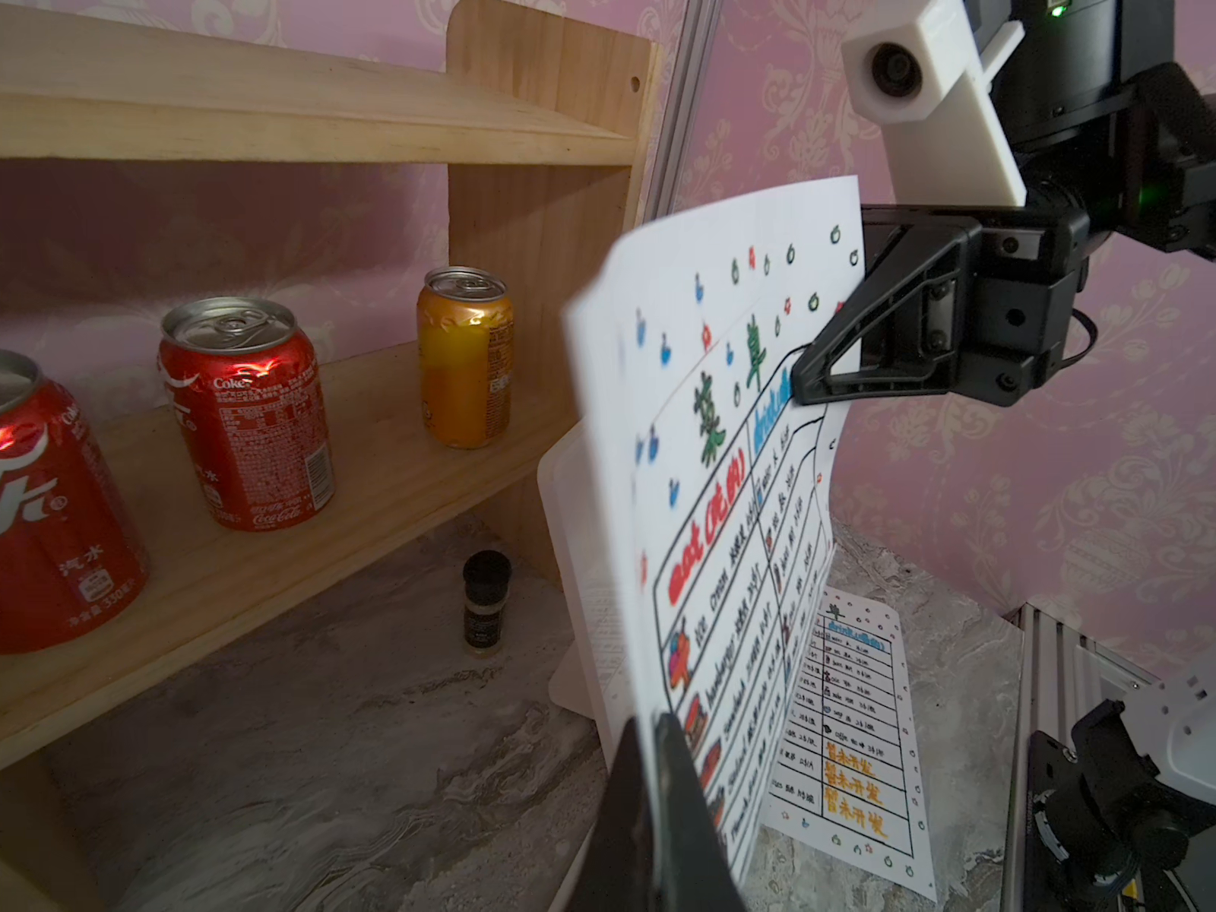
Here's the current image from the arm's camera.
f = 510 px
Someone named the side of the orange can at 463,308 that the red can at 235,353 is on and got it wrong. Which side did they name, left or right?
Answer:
right
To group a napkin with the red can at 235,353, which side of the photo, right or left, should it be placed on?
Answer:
left
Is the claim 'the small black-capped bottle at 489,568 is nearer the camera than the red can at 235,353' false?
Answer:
yes
